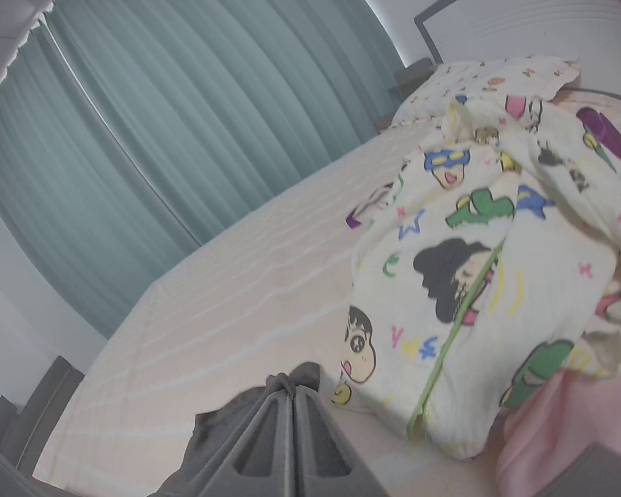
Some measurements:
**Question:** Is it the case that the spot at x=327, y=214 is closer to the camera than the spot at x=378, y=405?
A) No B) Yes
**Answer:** A

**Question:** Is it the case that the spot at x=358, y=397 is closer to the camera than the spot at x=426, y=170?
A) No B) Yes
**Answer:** B

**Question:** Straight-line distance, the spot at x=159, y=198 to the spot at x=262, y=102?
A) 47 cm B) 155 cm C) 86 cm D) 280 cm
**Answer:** C

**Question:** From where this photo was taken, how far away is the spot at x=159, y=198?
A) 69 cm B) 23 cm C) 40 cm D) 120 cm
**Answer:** D

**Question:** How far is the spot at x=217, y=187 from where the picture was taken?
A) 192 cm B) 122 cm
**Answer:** B

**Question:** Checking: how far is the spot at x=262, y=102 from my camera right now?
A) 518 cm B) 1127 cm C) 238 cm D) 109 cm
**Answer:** D

